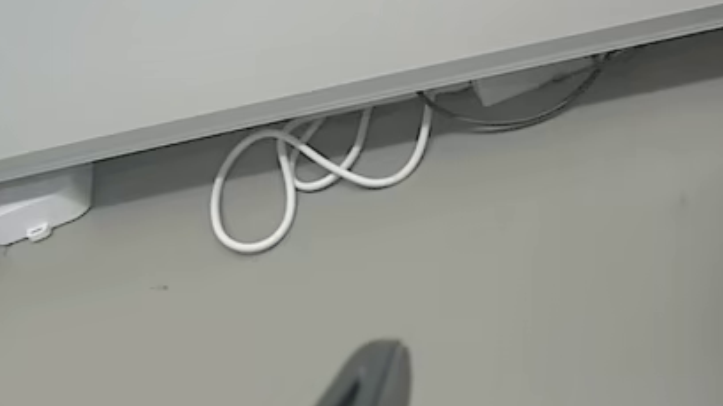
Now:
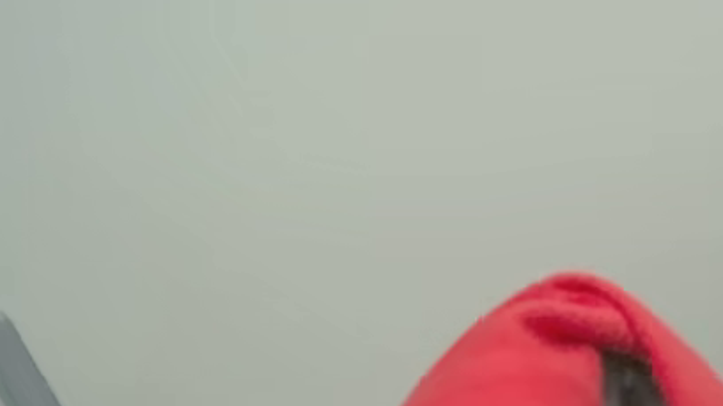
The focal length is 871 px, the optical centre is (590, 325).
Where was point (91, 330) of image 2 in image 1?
out of view
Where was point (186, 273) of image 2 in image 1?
out of view
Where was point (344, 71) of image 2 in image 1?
out of view
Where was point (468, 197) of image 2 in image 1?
out of view
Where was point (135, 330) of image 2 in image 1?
out of view
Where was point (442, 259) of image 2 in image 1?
out of view
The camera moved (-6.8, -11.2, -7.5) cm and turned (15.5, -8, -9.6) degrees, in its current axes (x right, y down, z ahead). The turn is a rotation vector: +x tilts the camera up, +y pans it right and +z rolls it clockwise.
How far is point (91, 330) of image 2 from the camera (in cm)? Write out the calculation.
Match in image 1: out of view, so can't triangulate
Depth by eye ≈ 84.0 cm
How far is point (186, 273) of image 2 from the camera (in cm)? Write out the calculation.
Match in image 1: out of view, so can't triangulate
Depth by eye ≈ 78.7 cm
